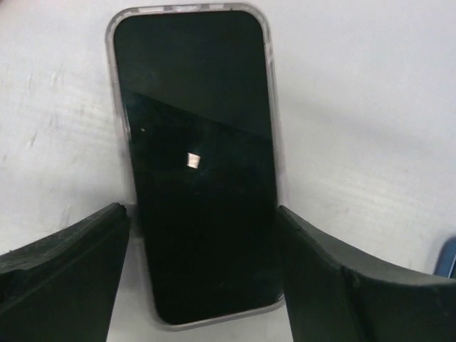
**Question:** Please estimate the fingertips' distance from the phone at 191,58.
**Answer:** I estimate 0.072 m.

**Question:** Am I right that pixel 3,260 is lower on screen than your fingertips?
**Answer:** Yes.

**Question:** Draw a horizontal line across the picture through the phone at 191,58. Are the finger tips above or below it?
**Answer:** The finger tips appear below the phone at 191,58 in the picture.

